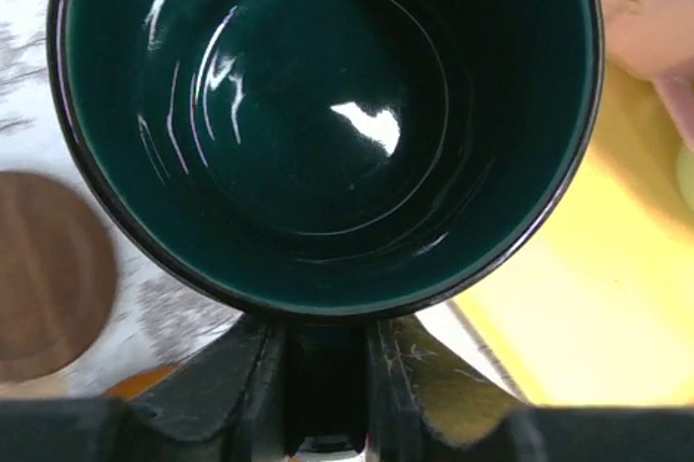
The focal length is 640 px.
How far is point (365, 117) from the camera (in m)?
0.148
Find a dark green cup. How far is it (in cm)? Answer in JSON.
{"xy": [327, 37], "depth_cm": 14.4}
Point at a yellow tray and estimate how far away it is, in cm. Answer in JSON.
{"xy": [640, 312], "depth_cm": 29.0}
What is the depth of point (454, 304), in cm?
28.6
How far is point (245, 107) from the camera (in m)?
0.144
